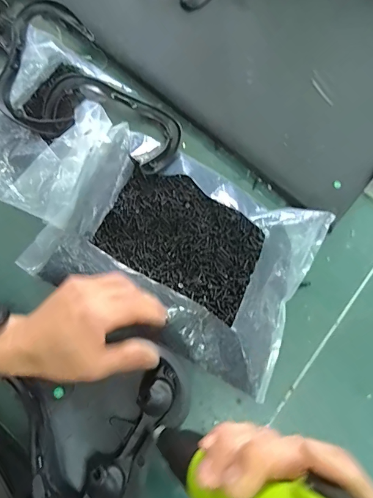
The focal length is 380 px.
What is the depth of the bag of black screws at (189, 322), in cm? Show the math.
Opposite edges: (18, 256), (265, 399)
True size ≈ 34.1 cm
Size in the image = √((265 - 18)² + (399 - 256)²) = 285 px
Distance from the camera = focal length × true size / size in the image = 380 × 34.1 / 285 = 45.5 cm
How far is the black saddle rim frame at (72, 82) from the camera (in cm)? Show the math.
Opposite edges: (15, 18), (165, 169)
True size ≈ 27.8 cm
Size in the image = √((165 - 15)² + (169 - 18)²) = 213 px
Distance from the camera = focal length × true size / size in the image = 380 × 27.8 / 213 = 49.6 cm
